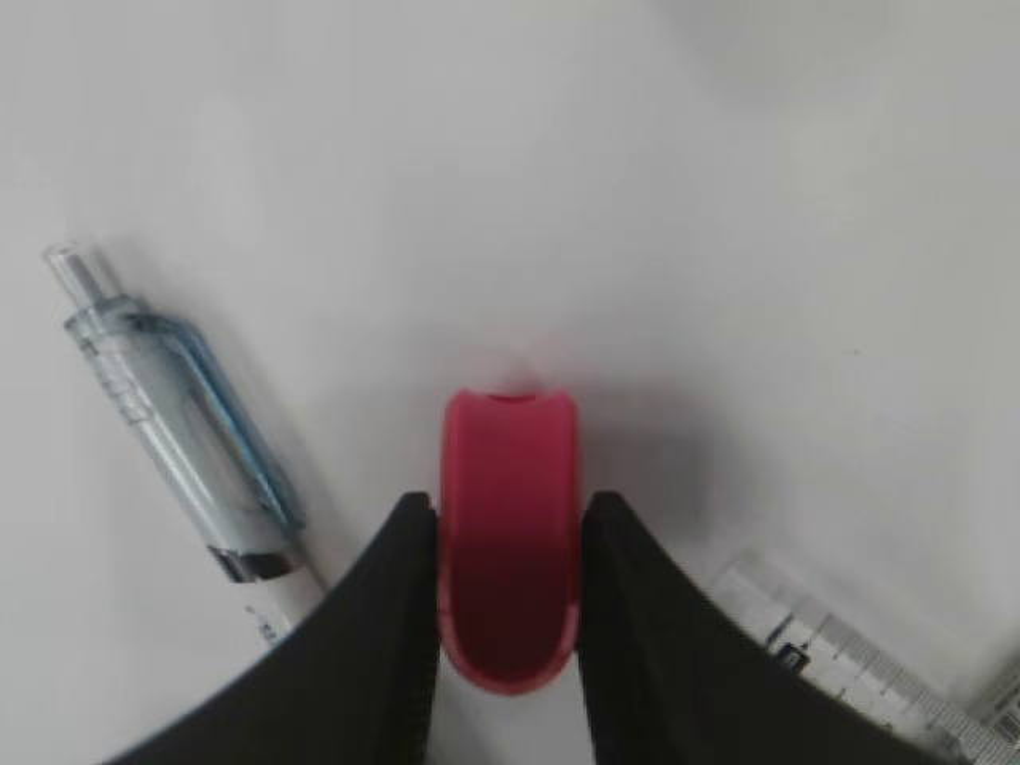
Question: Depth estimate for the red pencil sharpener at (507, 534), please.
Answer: 10.4 centimetres

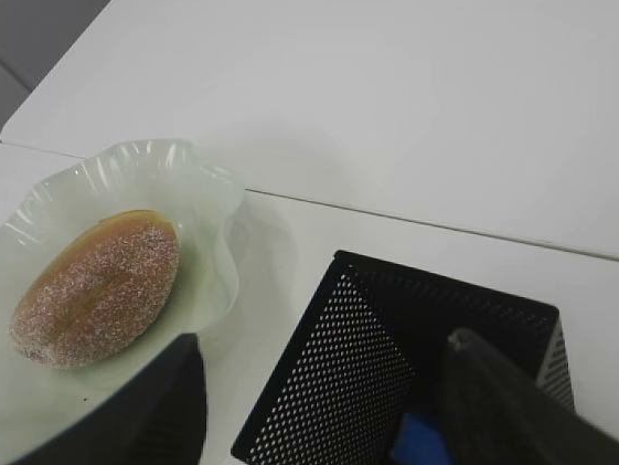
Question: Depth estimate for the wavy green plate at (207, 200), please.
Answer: 34.4 centimetres

